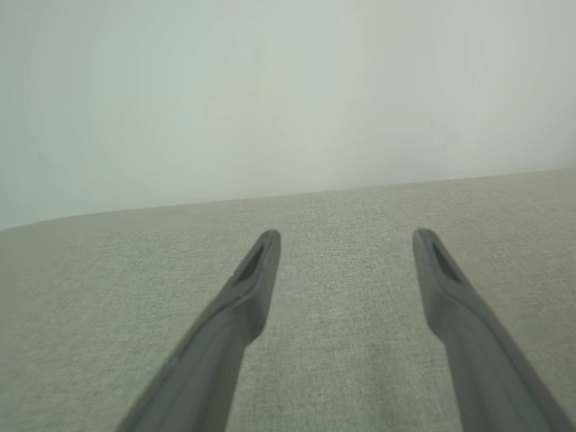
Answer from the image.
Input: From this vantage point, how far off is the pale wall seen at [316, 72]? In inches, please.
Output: 18.0 in
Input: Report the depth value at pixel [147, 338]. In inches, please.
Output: 8.3 in
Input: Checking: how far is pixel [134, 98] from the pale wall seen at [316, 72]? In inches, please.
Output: 9.8 in
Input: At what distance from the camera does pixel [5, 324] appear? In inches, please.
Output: 9.7 in
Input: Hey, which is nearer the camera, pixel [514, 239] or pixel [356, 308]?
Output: Pixel [356, 308]
